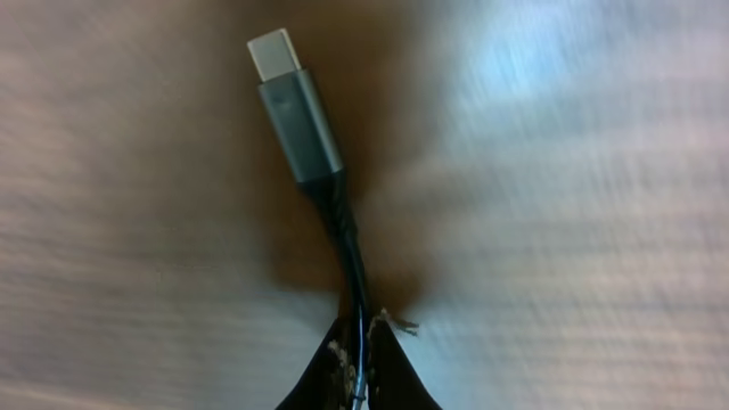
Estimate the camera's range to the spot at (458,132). About 0.077 meters.
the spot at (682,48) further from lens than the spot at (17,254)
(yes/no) No
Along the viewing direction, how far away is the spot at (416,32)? Depth: 0.072 meters.
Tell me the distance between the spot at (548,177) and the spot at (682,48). That's roughly 0.033 meters.
